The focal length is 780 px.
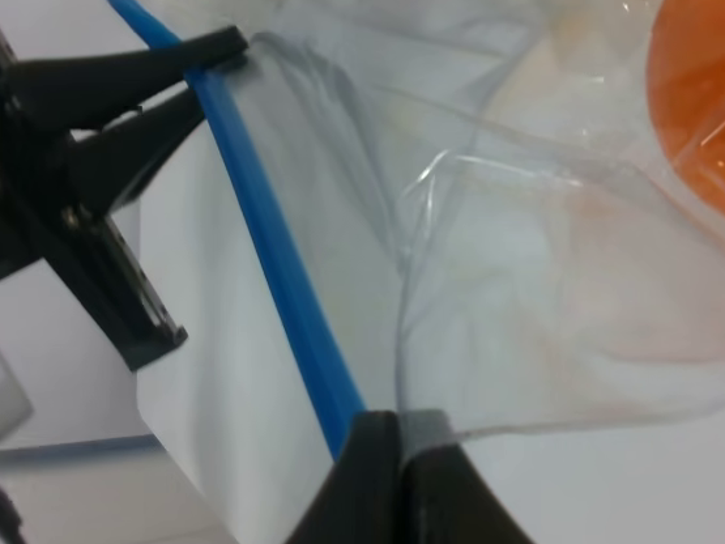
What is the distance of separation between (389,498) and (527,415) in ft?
0.82

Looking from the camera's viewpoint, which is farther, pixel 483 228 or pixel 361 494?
pixel 483 228

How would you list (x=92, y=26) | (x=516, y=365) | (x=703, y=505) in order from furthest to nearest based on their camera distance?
1. (x=92, y=26)
2. (x=516, y=365)
3. (x=703, y=505)

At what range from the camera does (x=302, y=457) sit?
1.661ft

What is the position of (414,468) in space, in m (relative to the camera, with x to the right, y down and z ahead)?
(0.006, 0.024, 0.098)

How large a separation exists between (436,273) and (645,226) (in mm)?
120

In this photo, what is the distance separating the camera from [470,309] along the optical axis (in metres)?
0.36

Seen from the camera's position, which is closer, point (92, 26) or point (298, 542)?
point (298, 542)

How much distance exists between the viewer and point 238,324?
0.60 metres

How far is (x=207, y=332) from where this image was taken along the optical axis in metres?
0.66

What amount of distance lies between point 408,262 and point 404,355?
47 millimetres

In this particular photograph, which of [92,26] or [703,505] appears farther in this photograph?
[92,26]

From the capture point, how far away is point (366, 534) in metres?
0.08

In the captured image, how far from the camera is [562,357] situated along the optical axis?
31.4 cm

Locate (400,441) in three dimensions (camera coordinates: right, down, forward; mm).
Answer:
(5, 22, 104)

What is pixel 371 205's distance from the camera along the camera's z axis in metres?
0.42

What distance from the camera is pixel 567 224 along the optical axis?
0.32 meters

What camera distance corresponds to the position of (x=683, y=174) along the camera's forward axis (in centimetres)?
26.4

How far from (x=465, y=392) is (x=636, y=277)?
107mm

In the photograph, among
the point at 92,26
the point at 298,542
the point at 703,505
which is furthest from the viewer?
the point at 92,26

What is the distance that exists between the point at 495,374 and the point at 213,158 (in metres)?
0.37

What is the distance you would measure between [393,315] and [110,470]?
22.36 inches

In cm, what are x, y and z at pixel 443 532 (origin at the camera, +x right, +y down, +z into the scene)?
(0.9, 2.8, 8.4)
